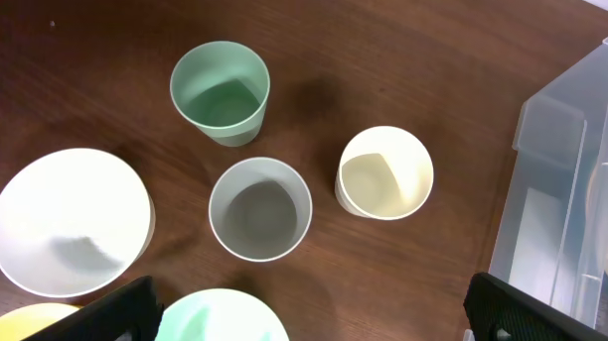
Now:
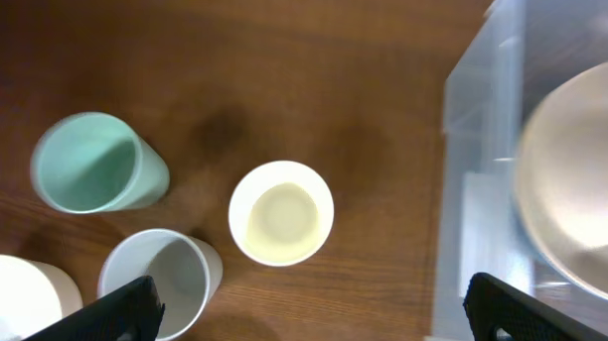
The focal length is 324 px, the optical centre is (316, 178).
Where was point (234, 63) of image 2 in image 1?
[339, 41]
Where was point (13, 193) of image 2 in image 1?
[111, 105]
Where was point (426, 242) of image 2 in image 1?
[482, 243]
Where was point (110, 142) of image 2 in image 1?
[225, 78]
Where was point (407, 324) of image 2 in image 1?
[452, 314]
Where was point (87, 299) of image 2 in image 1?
[159, 220]
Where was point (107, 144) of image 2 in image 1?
[222, 78]
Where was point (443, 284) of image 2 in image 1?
hidden
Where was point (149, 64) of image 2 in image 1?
[261, 22]
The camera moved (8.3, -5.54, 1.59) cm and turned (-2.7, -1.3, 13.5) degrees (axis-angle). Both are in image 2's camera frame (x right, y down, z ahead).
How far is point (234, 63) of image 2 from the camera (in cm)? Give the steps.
Match in image 1: (339, 41)
Lens distortion: small
Corrected for the turn = (339, 41) rotated by (2.7, 1.3, -13.5) degrees = (312, 20)
Parallax in x = 312 - 234 = 78 px
Pixels from centre = 312 - 316 = -4 px
Depth = (focal length * move right - pixels from centre * move ahead) / parallax = (324 * 8.3 - (-4) * 1.59) / 78 = (2689.2 - (-6.36)) / 78 = 2695.56 / 78 = 34.6 cm
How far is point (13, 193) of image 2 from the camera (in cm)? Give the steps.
Match in image 1: (111, 105)
Lens distortion: small
Corrected for the turn = (111, 105) rotated by (2.7, 1.3, -13.5) degrees = (106, 139)
Parallax in x = 106 - 13 = 93 px
Pixels from centre = 106 - 316 = -210 px
Depth = (focal length * move right - pixels from centre * move ahead) / parallax = (324 * 8.3 - (-210) * 1.59) / 93 = (2689.2 - (-333.9)) / 93 = 3023.1 / 93 = 32.5 cm
